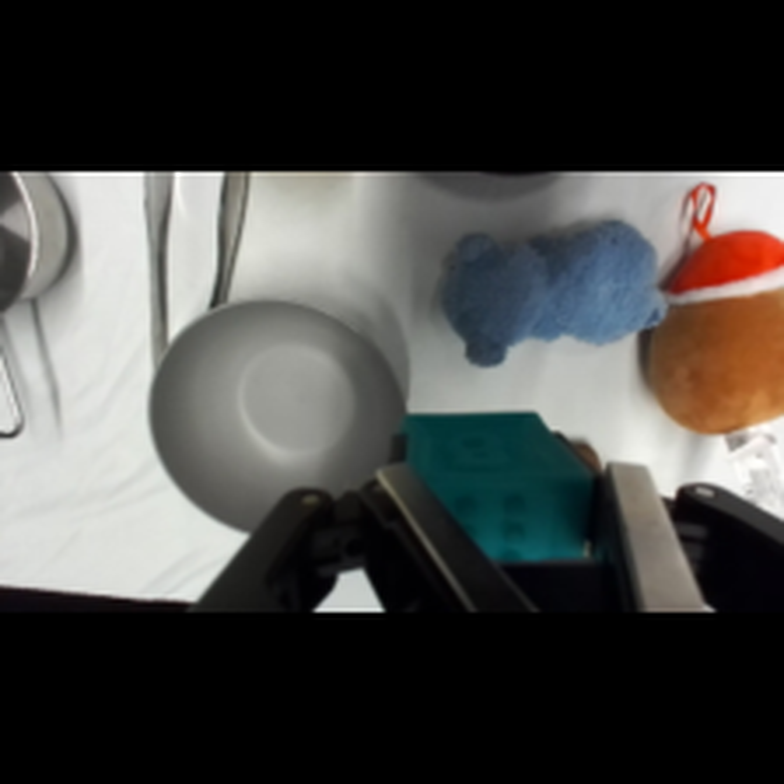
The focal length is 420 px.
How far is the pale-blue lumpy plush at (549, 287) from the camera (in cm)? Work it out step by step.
Physical size ≈ 14.1 cm
Opposite edges: (444, 308), (657, 267)
Apparent size = √((657 − 444)² + (308 − 267)²) = 217 px
Distance = focal length × physical size / apparent size = 420 × 14.1 / 217 = 27.3 cm
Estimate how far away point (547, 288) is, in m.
0.268
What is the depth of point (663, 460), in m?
0.360
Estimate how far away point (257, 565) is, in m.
0.086
